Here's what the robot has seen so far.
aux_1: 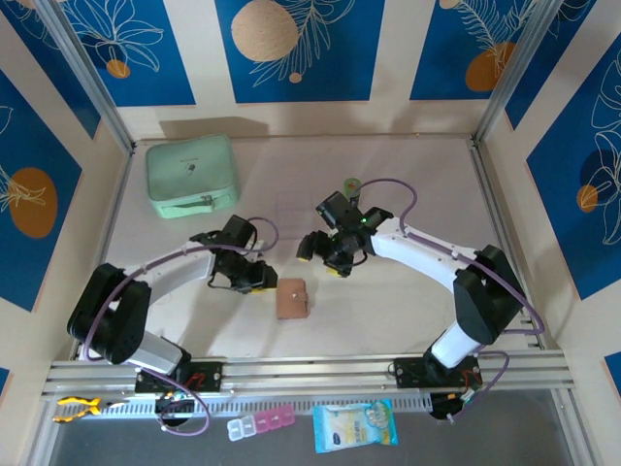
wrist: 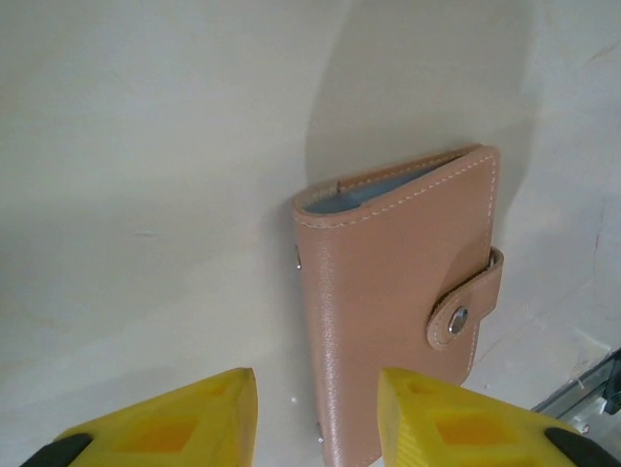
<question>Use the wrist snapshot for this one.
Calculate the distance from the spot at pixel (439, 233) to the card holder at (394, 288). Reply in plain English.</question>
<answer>Around 0.021 m.</answer>
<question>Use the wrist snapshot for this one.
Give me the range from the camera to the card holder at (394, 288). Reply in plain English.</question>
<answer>About 0.120 m from the camera.</answer>
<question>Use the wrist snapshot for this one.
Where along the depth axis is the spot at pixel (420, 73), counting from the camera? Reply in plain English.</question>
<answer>Roughly 0.120 m from the viewpoint.</answer>
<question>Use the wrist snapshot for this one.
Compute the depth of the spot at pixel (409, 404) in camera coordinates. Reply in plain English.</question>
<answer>0.072 m.</answer>
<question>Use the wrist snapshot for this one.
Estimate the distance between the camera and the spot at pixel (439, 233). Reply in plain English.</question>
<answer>The depth is 0.123 m.</answer>
